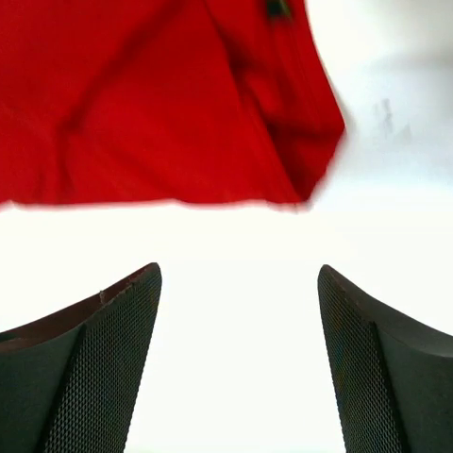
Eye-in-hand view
Is the red t-shirt at (131, 94) rightward of where the gripper currently is? Reply YES or NO. NO.
How far away from the viewer does the red t-shirt at (131, 94) sit? Roughly 234 mm.
